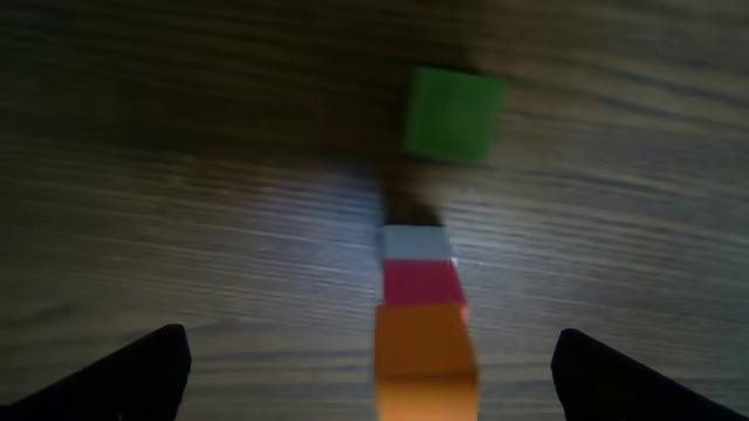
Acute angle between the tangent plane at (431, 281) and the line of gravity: 2°
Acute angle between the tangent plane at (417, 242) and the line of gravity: 1°
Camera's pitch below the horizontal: 68°
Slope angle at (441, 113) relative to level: 1°
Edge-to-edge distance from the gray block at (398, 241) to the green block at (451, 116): 3.4 centimeters
